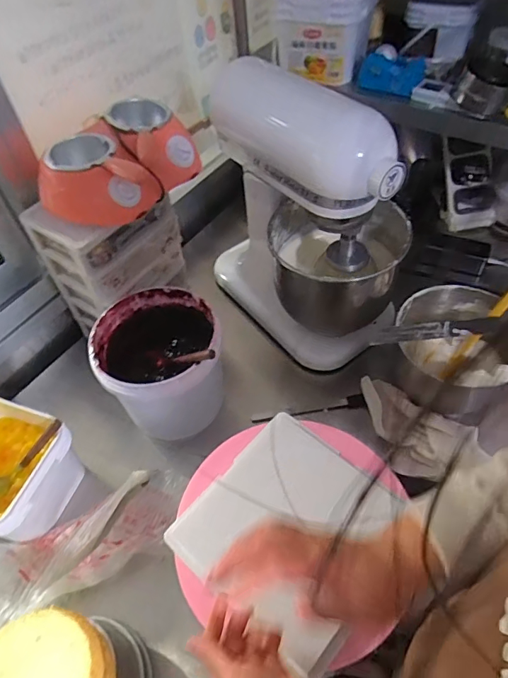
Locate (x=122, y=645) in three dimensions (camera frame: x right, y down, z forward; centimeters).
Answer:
(-16.1, 37.6, 56.4)

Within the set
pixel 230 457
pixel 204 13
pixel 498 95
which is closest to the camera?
pixel 230 457

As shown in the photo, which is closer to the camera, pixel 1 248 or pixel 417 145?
pixel 1 248

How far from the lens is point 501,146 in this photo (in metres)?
0.756

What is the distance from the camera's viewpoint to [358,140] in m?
0.590

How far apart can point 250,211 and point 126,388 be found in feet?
1.384

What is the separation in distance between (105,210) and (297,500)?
18.80 inches

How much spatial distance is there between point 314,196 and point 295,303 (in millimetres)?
185

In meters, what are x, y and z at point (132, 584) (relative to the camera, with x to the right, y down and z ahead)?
(-0.180, 0.364, 0.682)

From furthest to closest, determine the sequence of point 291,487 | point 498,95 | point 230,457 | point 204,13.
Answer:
point 204,13 > point 498,95 > point 230,457 > point 291,487

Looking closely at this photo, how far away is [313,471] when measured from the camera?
1.935ft

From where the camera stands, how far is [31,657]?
467 mm

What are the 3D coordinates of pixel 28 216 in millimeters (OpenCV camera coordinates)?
(-342, -186, 697)

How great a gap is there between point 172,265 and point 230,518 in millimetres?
485

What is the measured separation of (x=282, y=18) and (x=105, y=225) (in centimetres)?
51.6

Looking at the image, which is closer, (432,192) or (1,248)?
(1,248)

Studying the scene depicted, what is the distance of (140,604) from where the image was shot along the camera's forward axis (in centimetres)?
67.1

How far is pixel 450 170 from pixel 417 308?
35.9 cm

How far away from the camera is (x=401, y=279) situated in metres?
0.952

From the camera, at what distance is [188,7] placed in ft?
2.984

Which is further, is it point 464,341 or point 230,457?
point 464,341

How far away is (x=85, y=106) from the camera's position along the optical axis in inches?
30.68

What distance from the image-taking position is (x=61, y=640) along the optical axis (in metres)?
0.476
